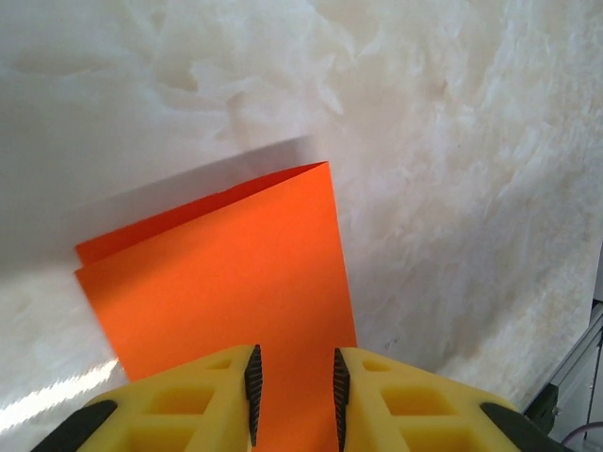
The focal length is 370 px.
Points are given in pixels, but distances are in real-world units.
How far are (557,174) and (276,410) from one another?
13.49 inches

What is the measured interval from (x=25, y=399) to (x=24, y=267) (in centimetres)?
4.2

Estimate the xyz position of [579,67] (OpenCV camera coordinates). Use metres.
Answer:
(0.257, -0.146, 0.332)

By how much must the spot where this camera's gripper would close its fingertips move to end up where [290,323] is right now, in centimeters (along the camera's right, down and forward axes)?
(-0.3, 0.7, 6.7)

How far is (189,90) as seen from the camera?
125mm

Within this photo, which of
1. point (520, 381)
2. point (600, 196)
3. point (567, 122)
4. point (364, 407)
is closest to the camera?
point (364, 407)

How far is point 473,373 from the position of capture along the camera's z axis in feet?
1.032

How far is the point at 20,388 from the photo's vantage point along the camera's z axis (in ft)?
0.365

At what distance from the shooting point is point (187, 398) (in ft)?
0.234

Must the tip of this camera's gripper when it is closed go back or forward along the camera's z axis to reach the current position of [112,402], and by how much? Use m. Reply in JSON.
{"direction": "back", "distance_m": 0.030}

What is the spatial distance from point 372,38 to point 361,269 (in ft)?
0.374

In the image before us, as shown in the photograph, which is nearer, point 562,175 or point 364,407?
point 364,407

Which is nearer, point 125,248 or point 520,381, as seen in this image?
point 125,248

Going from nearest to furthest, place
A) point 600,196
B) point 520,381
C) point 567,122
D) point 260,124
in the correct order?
point 260,124, point 567,122, point 520,381, point 600,196

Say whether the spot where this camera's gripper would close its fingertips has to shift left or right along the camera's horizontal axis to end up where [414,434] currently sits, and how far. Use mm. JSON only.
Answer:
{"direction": "right", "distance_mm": 18}

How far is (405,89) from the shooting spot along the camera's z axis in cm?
19.2

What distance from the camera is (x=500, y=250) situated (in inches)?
11.85

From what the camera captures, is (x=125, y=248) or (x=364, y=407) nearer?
(x=364, y=407)

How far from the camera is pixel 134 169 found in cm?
11.9

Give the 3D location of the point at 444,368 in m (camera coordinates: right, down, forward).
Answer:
(0.113, 0.106, 0.280)

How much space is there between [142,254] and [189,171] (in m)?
0.033

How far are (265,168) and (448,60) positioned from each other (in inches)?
5.37

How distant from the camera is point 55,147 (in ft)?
0.345

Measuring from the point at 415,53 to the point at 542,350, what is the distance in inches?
15.57

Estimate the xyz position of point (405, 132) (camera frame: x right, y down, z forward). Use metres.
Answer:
(0.059, -0.052, 0.199)

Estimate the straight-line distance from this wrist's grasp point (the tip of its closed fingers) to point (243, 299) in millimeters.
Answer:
56

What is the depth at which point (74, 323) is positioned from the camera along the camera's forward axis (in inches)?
4.61
